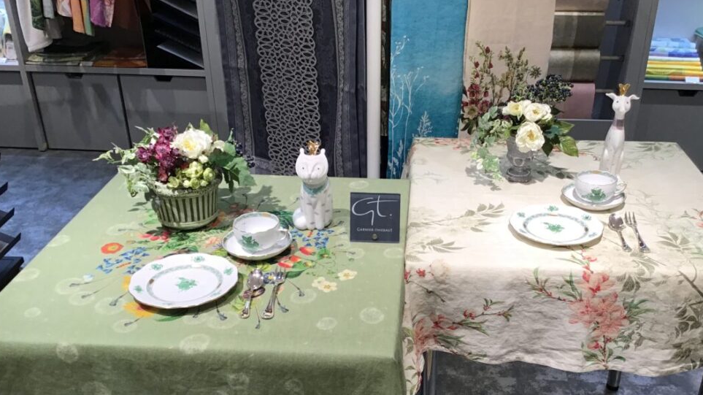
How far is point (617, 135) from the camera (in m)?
1.630
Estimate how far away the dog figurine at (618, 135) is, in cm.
166.8
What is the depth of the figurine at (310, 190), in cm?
142.2
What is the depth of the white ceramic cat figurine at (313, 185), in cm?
142.2
